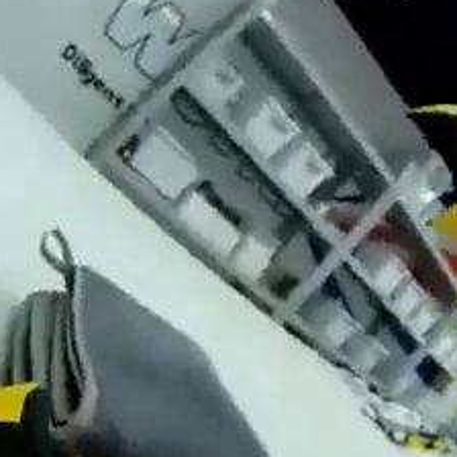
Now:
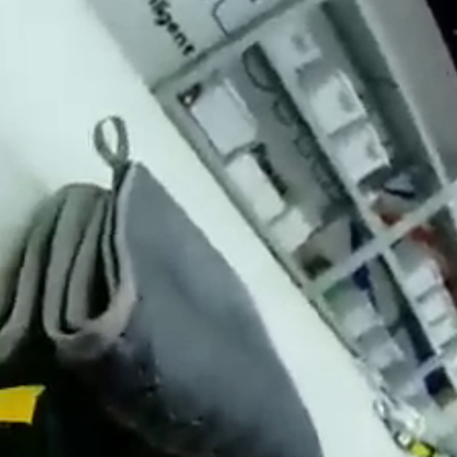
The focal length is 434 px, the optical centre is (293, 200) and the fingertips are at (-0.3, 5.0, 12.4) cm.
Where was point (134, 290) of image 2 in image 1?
[95, 382]
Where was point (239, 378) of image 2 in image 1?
[198, 430]
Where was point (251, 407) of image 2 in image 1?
[211, 450]
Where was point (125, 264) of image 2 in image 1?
[85, 361]
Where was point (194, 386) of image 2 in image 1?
[159, 443]
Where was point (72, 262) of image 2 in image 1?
[49, 365]
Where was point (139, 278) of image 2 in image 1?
[97, 370]
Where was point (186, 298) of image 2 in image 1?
[140, 374]
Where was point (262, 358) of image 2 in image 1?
[219, 407]
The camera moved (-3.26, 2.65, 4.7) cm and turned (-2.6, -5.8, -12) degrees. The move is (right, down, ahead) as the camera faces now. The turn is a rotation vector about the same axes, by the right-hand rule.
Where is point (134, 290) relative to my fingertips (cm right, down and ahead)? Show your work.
Match in image 1: (95, 382)
Lens distortion: too large to triangulate
Depth ≈ 12.7 cm
Right of the camera ≈ -5.0 cm
Down from the camera ≈ 2.8 cm
Offset = (right, down, depth) - fingertips = (-5.0, 2.8, 12.7) - (-0.3, 5.0, 12.4) = (-4.7, -2.2, 0.3) cm
Between the fingers? no
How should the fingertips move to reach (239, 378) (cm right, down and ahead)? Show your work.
Match in image 1: (198, 430)
Lens distortion: too large to triangulate
Depth ≈ 17.0 cm
Right of the camera ≈ -2.3 cm
Down from the camera ≈ 7.5 cm
Offset = (right, down, depth) - fingertips = (-2.3, 7.5, 17.0) - (-0.3, 5.0, 12.4) = (-2.0, 2.5, 4.6) cm
Between the fingers? no
